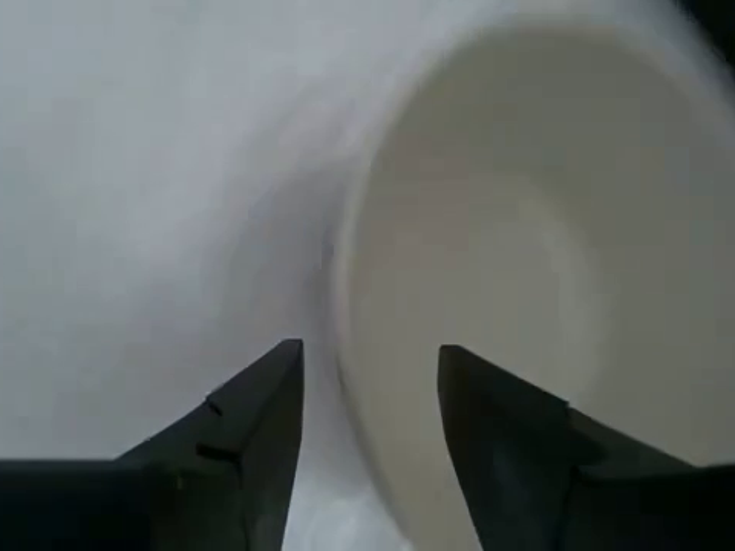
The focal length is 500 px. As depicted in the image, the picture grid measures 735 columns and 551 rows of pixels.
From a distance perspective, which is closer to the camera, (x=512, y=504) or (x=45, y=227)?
(x=512, y=504)

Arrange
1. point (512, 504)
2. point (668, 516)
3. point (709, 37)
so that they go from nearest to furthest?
point (668, 516)
point (512, 504)
point (709, 37)

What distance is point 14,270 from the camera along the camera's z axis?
5.60 inches

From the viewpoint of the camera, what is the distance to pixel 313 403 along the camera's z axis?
0.18 meters

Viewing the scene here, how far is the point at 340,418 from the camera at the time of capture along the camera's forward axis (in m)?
0.19

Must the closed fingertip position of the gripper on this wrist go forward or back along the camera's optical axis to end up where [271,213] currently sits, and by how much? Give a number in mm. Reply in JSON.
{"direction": "forward", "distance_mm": 75}

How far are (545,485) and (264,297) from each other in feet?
0.43

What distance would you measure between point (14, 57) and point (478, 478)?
0.18 metres

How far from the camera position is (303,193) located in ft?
0.63

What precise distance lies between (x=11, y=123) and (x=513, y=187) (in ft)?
0.62

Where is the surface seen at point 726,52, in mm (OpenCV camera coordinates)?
(211, -132, 312)

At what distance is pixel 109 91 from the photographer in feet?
0.53

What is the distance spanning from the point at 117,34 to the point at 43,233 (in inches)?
2.93

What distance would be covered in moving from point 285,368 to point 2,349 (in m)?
0.11

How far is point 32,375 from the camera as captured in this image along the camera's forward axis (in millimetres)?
141

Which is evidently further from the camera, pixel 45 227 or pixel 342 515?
pixel 342 515

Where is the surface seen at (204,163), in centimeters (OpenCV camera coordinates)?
(-5.9, -4.1, 17.4)

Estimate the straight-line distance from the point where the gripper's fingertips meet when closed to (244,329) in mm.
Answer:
79

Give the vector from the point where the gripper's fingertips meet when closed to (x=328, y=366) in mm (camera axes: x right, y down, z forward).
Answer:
(-16, 16, 78)

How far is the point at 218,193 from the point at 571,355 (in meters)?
0.17

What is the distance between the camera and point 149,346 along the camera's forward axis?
158mm

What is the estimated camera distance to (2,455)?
13.5cm

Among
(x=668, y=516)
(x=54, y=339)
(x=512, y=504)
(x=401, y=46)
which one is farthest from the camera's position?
(x=401, y=46)

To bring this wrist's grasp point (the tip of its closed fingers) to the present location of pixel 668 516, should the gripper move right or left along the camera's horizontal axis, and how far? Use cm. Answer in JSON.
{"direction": "right", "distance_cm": 2.6}

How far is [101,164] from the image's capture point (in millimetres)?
158

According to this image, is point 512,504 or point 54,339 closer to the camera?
point 512,504

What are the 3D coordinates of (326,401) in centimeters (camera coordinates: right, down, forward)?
(-1.6, 4.7, 18.5)
